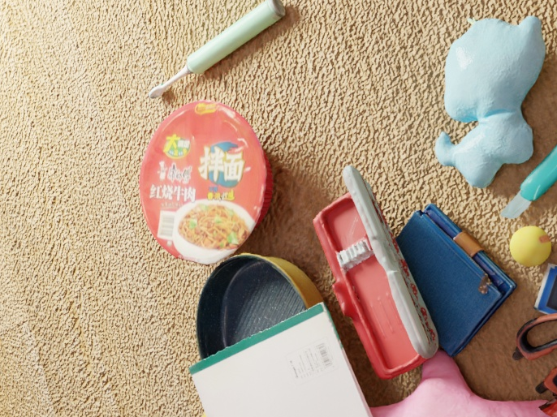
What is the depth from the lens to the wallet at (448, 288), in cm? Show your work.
Edge pixels: (400, 232), (487, 321)
Actual span parallel to the image plane ≈ 13.0 cm
Span in the image = √((487 − 400)² + (321 − 232)²) = 124 px
Focal length ≈ 750 px
Distance = focal length × actual span / span in the image = 750 × 13.0 / 124 = 78.6 cm
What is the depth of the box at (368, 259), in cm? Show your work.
Edge pixels: (343, 169), (431, 357)
Actual span parallel to the image plane ≈ 21.3 cm
Span in the image = √((431 − 343)² + (357 − 169)²) = 208 px
Distance = focal length × actual span / span in the image = 750 × 21.3 / 208 = 76.8 cm
